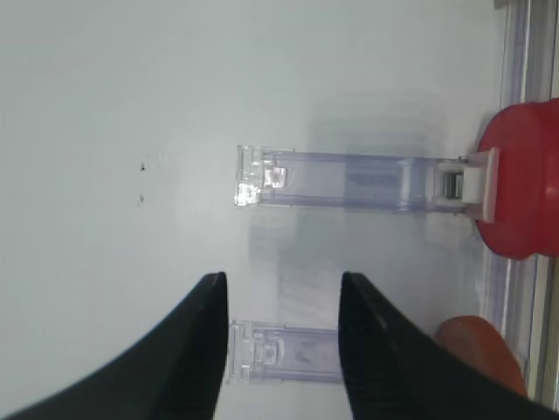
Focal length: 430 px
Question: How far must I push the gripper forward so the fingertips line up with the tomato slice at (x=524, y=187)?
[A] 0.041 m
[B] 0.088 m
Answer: B

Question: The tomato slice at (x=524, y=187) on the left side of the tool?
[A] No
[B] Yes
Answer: A

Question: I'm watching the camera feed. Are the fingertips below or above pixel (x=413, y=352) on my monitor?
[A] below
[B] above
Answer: B

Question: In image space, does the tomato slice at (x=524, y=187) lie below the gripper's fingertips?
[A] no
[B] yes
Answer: A

